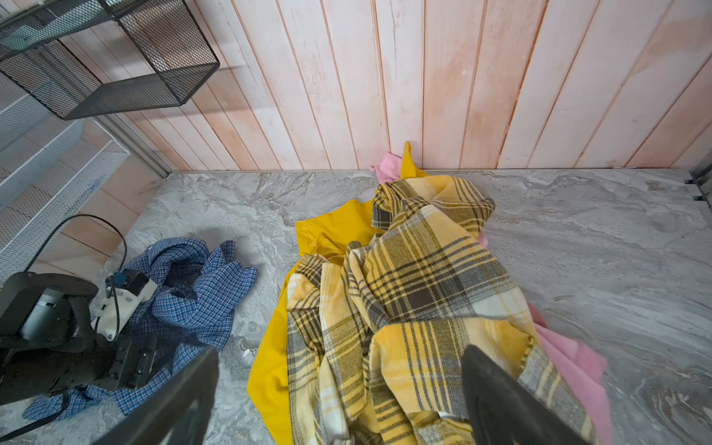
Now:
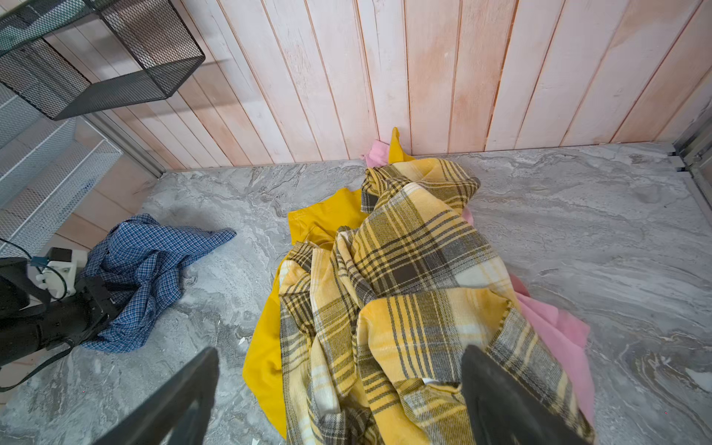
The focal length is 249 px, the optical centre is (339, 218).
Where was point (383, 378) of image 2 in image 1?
[396, 407]
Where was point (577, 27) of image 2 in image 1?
[599, 52]
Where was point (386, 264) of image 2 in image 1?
[401, 287]
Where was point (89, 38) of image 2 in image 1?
[102, 38]
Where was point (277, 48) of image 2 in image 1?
[292, 57]
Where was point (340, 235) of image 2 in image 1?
[353, 252]
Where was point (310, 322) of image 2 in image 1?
[319, 339]
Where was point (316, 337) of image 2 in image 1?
[325, 356]
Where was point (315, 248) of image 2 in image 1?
[324, 262]
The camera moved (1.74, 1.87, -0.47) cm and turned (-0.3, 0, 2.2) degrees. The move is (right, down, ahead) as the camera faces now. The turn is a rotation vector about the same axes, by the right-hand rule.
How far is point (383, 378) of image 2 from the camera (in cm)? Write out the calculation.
Match in image 1: (396, 407)
Lens distortion: small, but non-square pixels can throw off triangulation
Estimated depth ≈ 23.7 cm
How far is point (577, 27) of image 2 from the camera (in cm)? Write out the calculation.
Match in image 1: (599, 52)
Lens distortion: small, but non-square pixels can throw off triangulation
Estimated depth ≈ 32.3 cm
